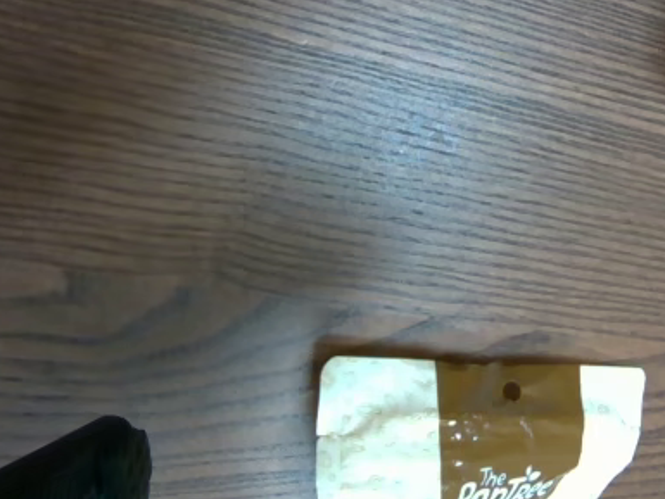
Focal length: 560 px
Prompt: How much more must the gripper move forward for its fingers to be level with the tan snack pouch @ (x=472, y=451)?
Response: Still 8 cm.

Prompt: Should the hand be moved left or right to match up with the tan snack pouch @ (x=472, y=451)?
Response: Right, as far as I can tell.

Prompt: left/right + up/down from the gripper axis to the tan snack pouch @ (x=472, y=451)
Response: Move the gripper 2 cm right and 8 cm down.

